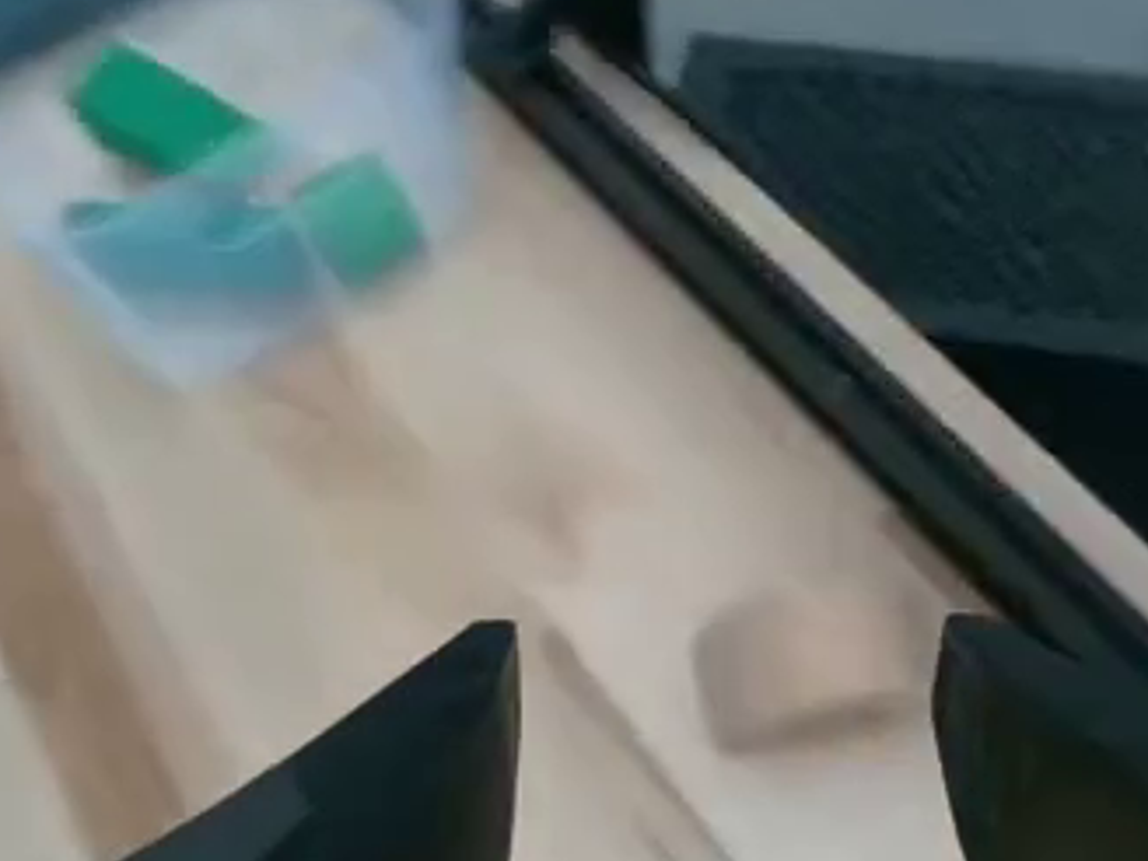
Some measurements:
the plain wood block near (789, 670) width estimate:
2.2 inches
